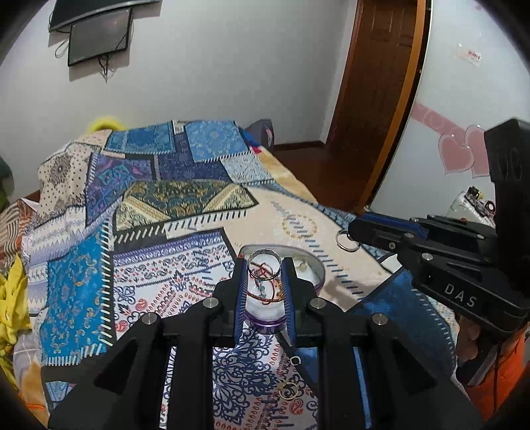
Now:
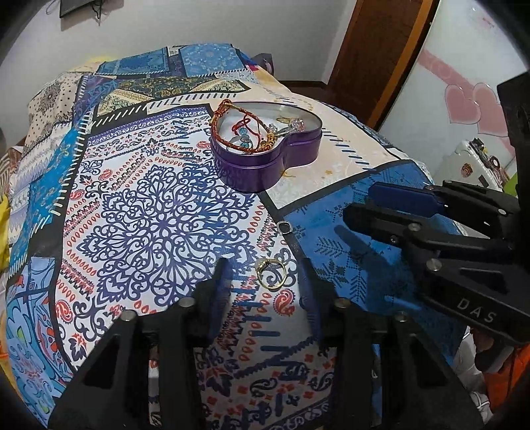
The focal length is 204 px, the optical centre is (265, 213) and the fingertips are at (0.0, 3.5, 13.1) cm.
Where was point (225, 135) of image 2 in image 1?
[247, 283]
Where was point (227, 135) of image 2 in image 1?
[248, 284]
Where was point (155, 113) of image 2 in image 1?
[174, 238]
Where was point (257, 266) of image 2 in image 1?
[277, 387]
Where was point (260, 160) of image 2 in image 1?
[276, 315]
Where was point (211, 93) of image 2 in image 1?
[223, 212]
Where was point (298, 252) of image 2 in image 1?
[305, 375]
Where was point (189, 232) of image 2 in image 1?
[227, 365]
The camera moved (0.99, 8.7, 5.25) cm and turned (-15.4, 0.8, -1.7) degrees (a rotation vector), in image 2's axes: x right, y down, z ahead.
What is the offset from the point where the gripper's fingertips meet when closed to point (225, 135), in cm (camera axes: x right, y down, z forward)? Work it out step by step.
Match in image 1: (247, 283)
Lens distortion: too large to triangulate
Depth ≈ 16.0 cm
Right of the camera ≈ -3.3 cm
Down from the camera ≈ -6.6 cm
Offset = (right, down, depth) - fingertips = (-3.3, -6.6, 16.0) - (0.0, 3.5, 13.1) = (-3.3, -10.1, 2.9) cm
Between the fingers? no
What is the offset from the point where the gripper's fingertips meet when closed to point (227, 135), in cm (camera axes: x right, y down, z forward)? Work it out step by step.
Match in image 1: (248, 284)
Lens distortion: too large to triangulate
Depth ≈ 16.1 cm
Right of the camera ≈ -3.2 cm
Down from the camera ≈ -6.6 cm
Offset = (right, down, depth) - fingertips = (-3.2, -6.6, 16.1) - (0.0, 3.5, 13.1) = (-3.2, -10.1, 3.0) cm
Between the fingers? no
